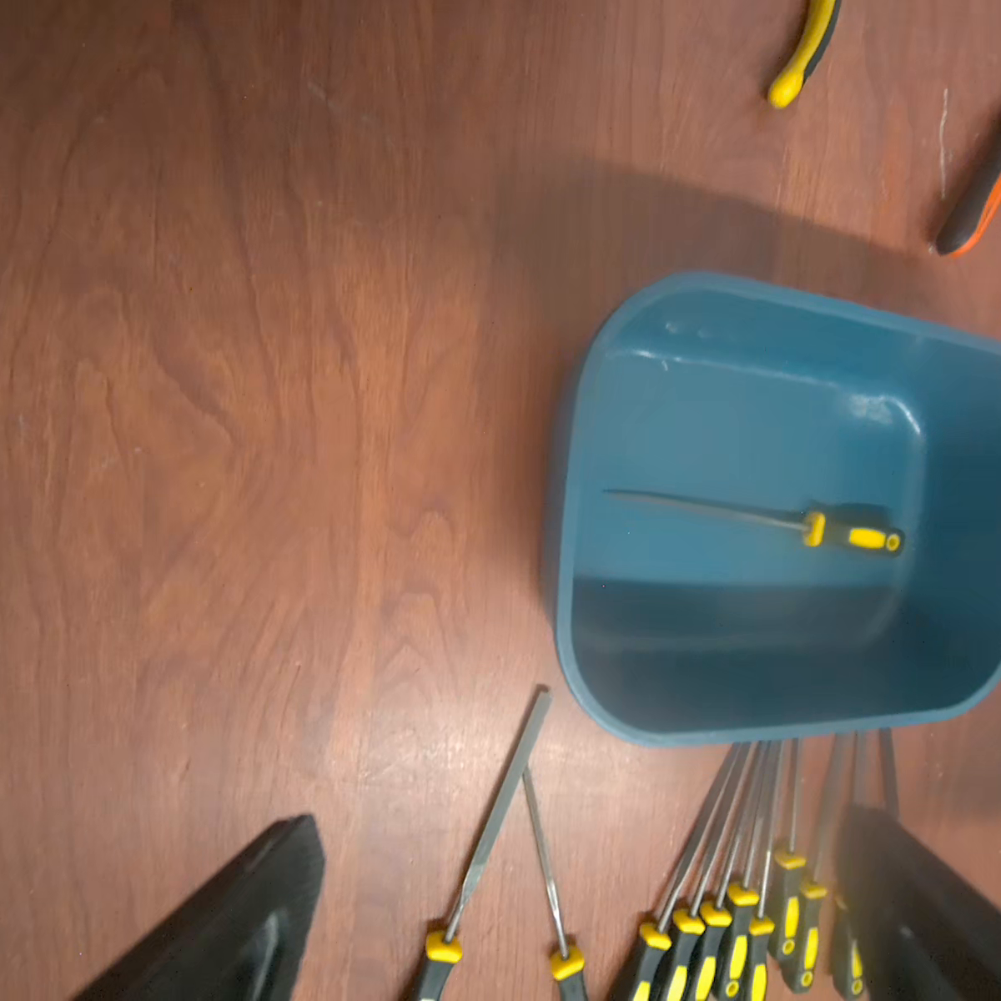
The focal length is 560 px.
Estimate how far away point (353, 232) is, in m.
0.219
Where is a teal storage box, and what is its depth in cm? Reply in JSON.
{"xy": [748, 398], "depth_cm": 28.1}
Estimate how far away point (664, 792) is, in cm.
30.1
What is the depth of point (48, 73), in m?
0.184
